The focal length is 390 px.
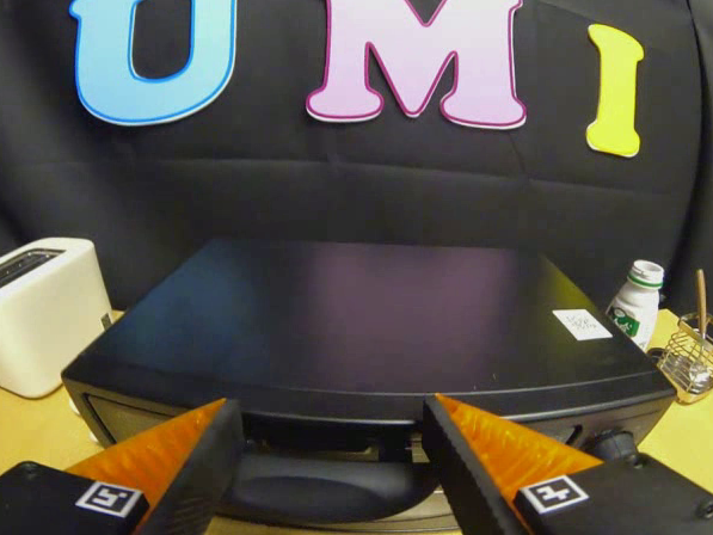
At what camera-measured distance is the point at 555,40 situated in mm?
518

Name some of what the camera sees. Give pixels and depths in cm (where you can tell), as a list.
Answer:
- small white sticker (582, 323): 21.8 cm
- wire basket (699, 357)
- white bottle (637, 305): 32.1 cm
- white toaster (30, 313): 30.5 cm
- knob (614, 446): 15.3 cm
- toaster oven (363, 336): 20.6 cm

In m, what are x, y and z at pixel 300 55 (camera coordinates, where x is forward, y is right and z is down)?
(0.498, -0.080, -0.360)

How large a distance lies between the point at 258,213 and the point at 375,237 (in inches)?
7.51

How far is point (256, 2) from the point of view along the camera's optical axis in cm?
45.0

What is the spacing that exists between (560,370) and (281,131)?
1.693 feet

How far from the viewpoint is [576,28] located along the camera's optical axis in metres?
0.509

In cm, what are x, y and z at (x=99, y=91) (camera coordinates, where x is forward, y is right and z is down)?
(46.2, -40.8, -31.7)

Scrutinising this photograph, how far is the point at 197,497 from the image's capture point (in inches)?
3.37

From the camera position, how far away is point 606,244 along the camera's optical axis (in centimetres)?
69.5

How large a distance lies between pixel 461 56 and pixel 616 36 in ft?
1.293

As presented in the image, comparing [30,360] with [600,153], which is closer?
[30,360]

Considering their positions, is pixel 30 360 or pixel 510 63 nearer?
pixel 30 360

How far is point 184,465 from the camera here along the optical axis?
90 millimetres

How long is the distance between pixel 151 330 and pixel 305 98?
0.467 m

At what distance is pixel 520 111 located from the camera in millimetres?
568

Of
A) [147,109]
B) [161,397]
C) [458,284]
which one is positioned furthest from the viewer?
[147,109]

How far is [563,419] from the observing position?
0.488ft
